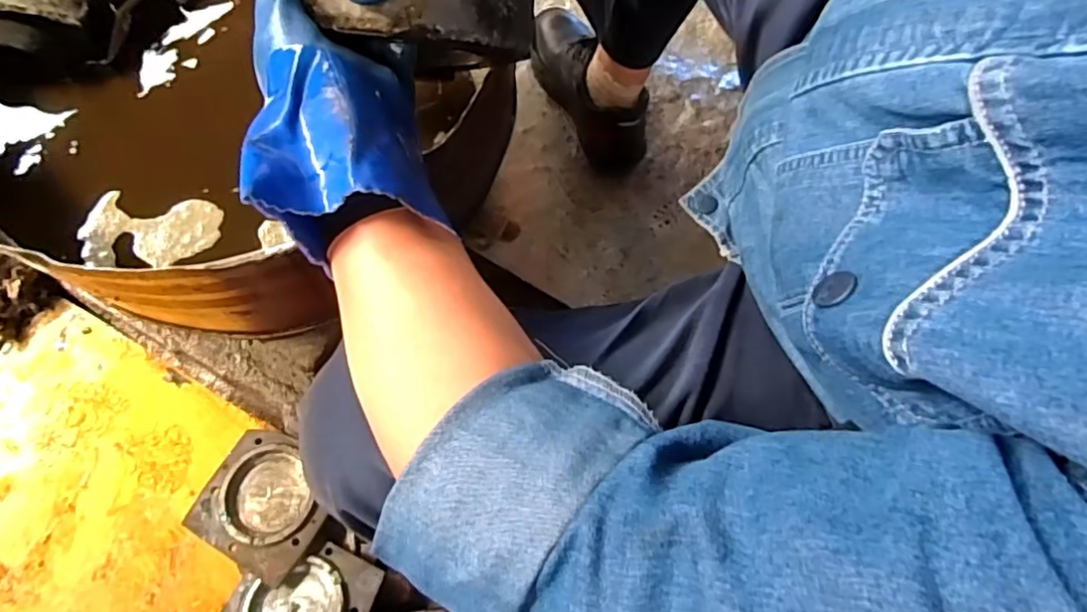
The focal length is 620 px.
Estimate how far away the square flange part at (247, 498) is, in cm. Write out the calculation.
Opposite edges: (293, 441), (212, 546)
Real span: about 16.7 cm
Apparent span = sqrt((293 - 212)^2 + (546 - 441)^2) = 133 px
Distance = focal length * real span / apparent span = 620 * 16.7 / 133 = 77.8 cm
